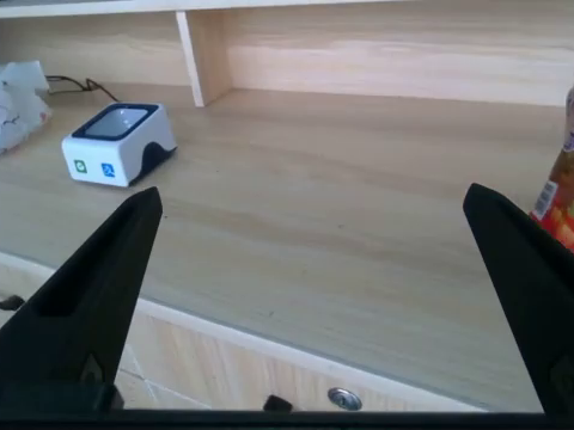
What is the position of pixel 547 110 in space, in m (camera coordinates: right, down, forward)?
(0.366, -0.147, 0.549)

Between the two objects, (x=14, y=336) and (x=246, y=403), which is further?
(x=246, y=403)

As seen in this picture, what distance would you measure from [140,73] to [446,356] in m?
0.824

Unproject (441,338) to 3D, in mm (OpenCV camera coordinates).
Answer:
(109, 87, 276)

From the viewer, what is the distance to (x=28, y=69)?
69.0 centimetres

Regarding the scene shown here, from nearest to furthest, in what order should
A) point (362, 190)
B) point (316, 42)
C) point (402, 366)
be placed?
point (402, 366)
point (362, 190)
point (316, 42)

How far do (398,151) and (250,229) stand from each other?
224mm

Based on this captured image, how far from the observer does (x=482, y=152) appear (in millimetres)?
469

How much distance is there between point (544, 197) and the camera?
30.7 centimetres

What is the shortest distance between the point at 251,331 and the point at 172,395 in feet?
0.664

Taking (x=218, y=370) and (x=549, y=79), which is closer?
(x=218, y=370)

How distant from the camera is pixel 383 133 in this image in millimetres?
537

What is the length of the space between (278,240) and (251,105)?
36.6 cm

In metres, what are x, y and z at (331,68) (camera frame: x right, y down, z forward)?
(0.076, -0.250, 0.668)

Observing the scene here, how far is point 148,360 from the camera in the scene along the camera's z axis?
0.398m

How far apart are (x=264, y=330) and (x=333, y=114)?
40.2 centimetres

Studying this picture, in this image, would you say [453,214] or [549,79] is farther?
[549,79]

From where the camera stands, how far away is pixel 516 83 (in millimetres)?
566

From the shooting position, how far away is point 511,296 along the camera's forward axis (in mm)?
98

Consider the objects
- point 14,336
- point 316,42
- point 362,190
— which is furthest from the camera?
point 316,42

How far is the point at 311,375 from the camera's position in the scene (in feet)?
0.942

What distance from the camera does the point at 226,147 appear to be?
54.8cm

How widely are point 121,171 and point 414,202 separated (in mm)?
336
